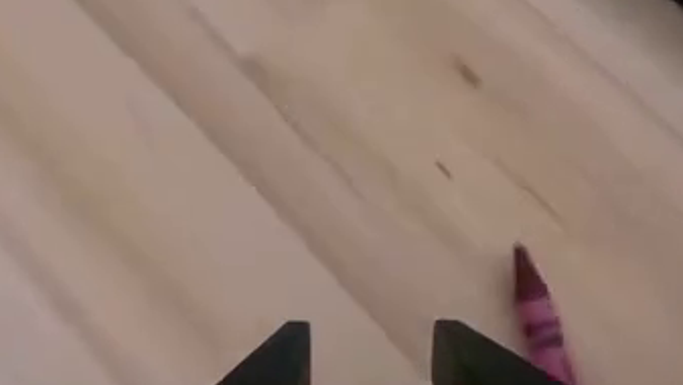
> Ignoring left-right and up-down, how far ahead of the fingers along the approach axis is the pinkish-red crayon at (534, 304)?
The pinkish-red crayon at (534, 304): 4.8 centimetres.
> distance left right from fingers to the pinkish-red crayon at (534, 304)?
Roughly 4.2 centimetres right for the pinkish-red crayon at (534, 304).
